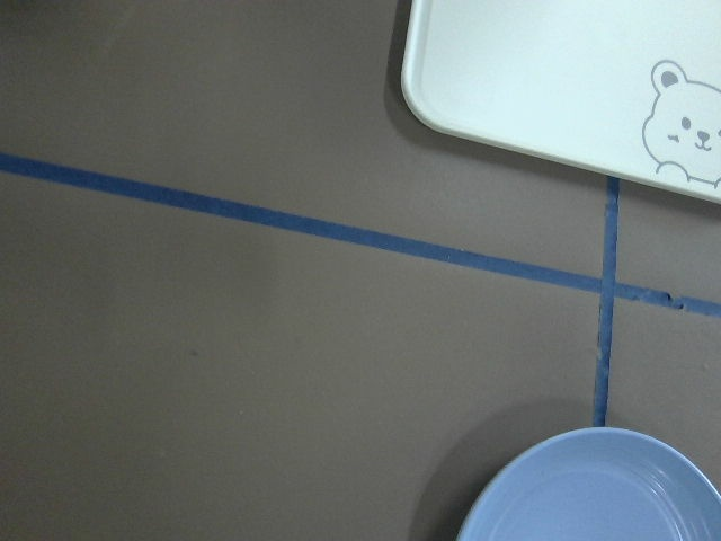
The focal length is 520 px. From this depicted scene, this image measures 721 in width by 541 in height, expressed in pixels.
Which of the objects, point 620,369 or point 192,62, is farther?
point 620,369

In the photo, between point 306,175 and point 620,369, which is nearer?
point 306,175

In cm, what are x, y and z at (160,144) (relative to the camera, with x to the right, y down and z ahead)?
(-11.5, -7.4, 30.1)

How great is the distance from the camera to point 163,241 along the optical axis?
11.57 inches

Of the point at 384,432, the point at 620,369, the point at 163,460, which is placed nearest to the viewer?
the point at 163,460

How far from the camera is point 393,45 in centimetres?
34.1

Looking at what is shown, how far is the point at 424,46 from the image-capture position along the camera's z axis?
344mm

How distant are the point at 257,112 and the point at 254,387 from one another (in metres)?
0.162

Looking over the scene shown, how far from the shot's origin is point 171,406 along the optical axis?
0.283 m

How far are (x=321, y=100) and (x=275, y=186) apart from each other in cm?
6.3

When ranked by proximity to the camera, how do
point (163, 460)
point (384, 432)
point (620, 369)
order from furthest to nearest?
1. point (620, 369)
2. point (384, 432)
3. point (163, 460)

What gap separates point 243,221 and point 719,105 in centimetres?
35.6

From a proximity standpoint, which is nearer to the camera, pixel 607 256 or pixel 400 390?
pixel 400 390

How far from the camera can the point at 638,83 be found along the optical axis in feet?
1.228

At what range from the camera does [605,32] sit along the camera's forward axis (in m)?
0.376

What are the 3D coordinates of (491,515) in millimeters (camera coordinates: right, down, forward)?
(74, 137, 296)

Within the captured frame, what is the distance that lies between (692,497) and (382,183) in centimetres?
27.3

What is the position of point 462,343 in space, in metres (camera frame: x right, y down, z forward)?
(0.062, 0.043, 0.322)

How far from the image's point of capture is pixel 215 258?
0.299m

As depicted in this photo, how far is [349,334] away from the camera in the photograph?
0.309m

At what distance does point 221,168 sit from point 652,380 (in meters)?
0.308

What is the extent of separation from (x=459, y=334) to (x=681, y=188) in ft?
0.627

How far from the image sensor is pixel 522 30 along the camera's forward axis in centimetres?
36.2
